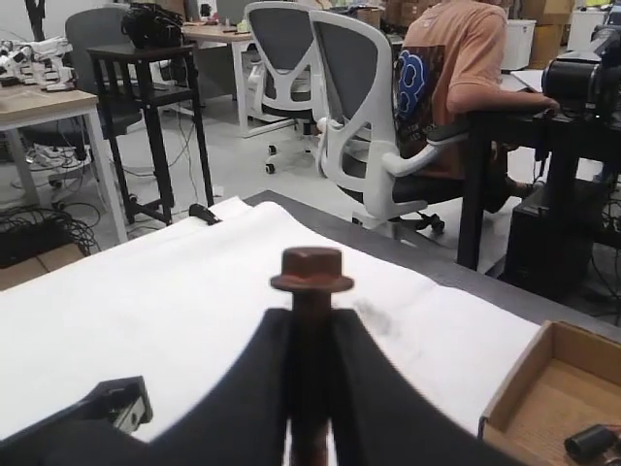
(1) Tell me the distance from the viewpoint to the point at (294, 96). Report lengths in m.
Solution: 2.73
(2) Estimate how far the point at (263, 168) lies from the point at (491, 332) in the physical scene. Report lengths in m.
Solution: 2.64
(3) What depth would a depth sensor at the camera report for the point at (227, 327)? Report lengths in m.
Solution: 0.53
